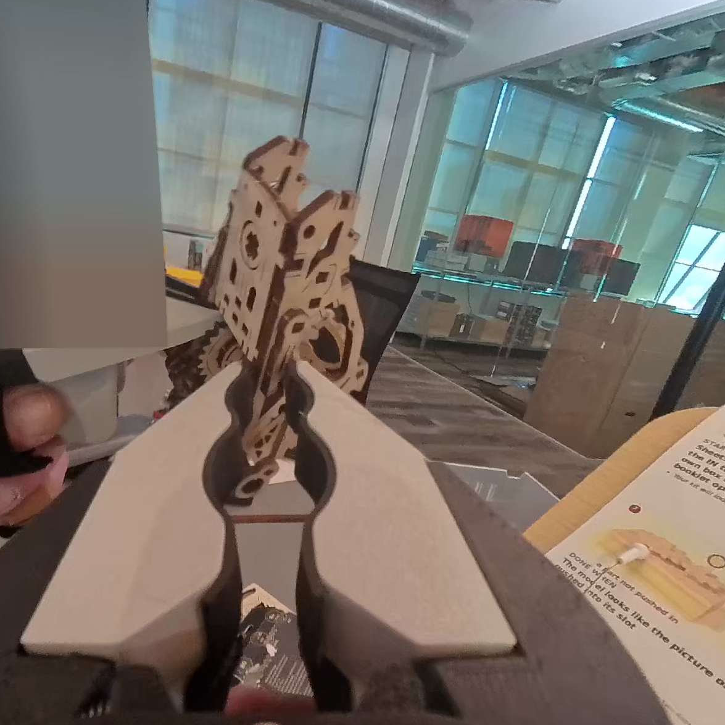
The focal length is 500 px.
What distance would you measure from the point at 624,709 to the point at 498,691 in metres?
0.014

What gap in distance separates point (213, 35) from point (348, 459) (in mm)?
5439

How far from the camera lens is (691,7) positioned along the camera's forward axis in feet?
10.387

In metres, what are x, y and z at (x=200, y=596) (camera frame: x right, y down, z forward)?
(-0.023, 0.033, 0.063)

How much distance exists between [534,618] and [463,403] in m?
3.999

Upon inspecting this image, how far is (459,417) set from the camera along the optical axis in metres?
3.664

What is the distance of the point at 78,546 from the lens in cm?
6.6

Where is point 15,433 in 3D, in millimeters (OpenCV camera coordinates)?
(-116, 24, 145)

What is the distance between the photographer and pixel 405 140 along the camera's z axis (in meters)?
5.284

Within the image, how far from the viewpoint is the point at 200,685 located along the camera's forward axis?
14.59 inches

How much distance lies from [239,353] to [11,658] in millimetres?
127

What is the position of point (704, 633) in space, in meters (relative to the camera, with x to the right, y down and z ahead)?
(0.191, 0.159, 0.313)

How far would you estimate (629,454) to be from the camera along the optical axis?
417mm

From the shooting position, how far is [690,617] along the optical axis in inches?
12.64

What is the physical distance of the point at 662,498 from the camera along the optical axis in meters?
0.382

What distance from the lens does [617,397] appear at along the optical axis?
329.4 centimetres
